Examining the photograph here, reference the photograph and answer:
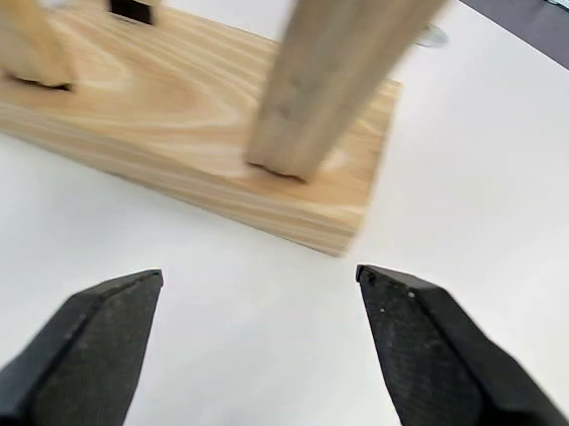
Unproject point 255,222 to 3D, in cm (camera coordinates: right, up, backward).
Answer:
(-1.8, -0.6, -18.7)

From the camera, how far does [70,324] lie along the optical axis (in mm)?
58

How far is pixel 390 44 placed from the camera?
4.75 inches

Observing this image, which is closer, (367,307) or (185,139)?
(367,307)

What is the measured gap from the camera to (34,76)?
18.2 cm

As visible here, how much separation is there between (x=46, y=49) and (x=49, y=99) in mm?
27

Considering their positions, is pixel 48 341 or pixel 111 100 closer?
pixel 48 341

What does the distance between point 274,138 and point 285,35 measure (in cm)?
4.7

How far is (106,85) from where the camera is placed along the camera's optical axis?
202 mm

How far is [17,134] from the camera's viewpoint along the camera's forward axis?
0.641ft

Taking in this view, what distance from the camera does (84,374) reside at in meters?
0.06

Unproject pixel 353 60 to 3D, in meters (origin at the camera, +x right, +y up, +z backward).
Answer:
(0.026, 0.058, -0.126)

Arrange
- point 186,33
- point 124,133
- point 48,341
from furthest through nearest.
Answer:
point 186,33
point 124,133
point 48,341

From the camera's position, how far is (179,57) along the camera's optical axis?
0.772 feet

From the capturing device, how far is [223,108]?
207mm

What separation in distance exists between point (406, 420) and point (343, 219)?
10.9 cm

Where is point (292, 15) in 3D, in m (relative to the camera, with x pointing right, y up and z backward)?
(0.003, 0.071, -0.120)

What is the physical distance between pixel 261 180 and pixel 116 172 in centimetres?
9.4

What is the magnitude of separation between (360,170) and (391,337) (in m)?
0.13

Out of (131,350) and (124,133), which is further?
(124,133)

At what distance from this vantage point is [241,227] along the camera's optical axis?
0.615ft

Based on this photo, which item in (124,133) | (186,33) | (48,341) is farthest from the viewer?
(186,33)
